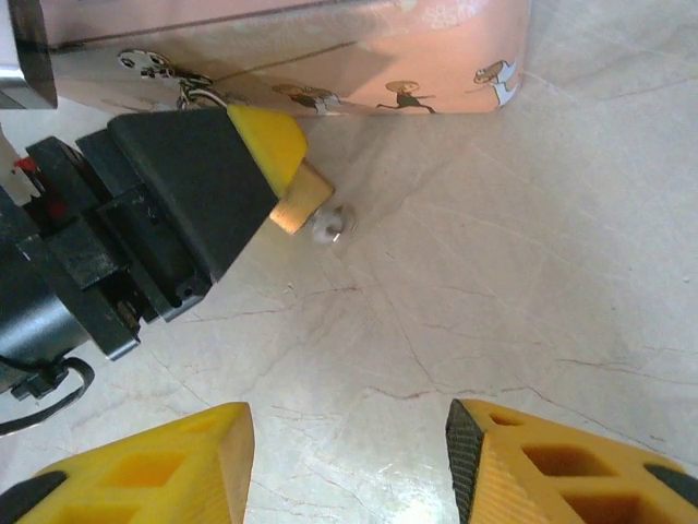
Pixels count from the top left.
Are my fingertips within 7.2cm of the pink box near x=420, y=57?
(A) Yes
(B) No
(B) No

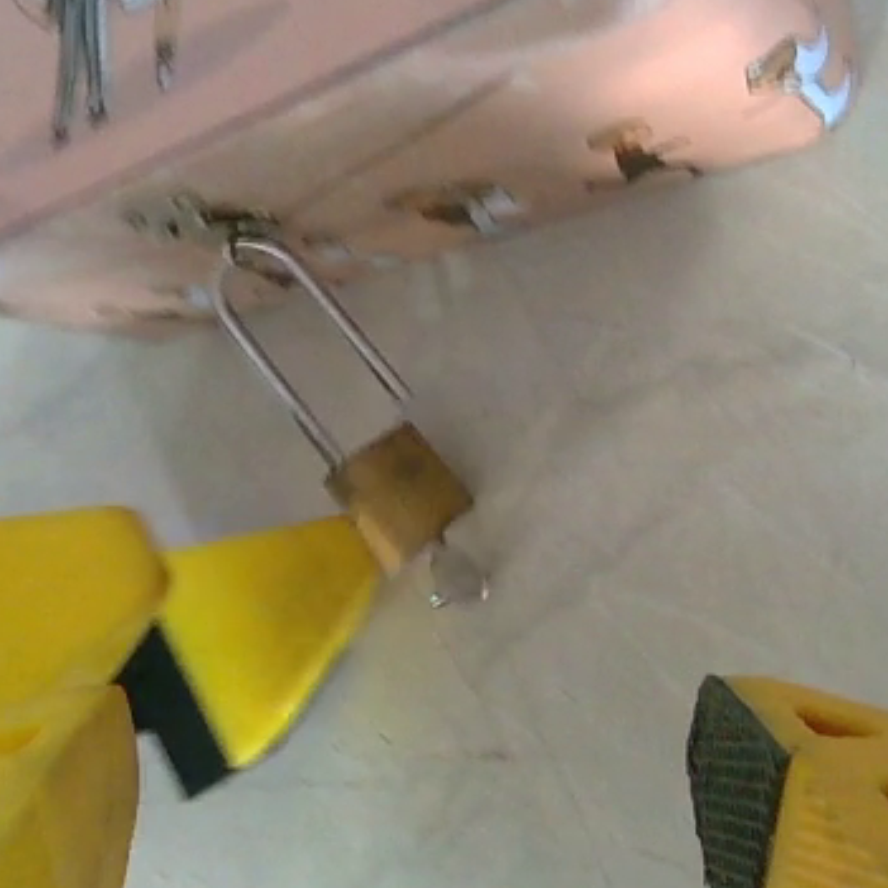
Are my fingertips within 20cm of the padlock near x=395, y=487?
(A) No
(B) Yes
(B) Yes

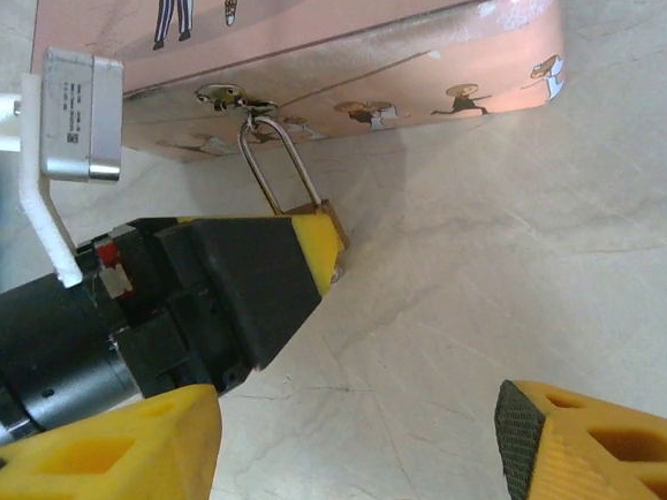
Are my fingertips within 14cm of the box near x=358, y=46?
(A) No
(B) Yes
(B) Yes

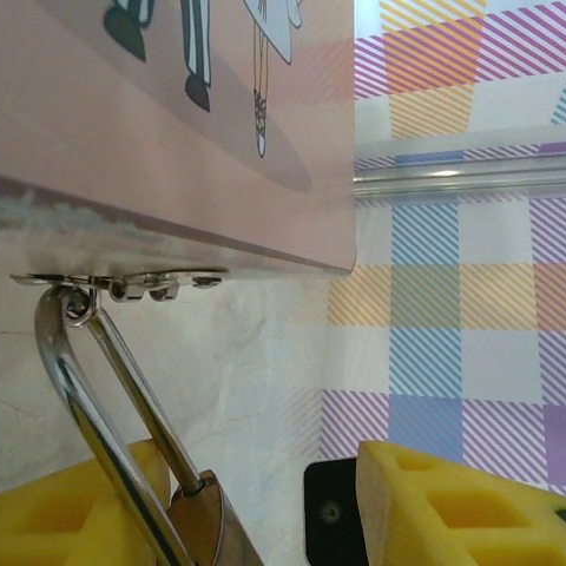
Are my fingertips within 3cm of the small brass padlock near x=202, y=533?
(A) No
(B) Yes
(B) Yes

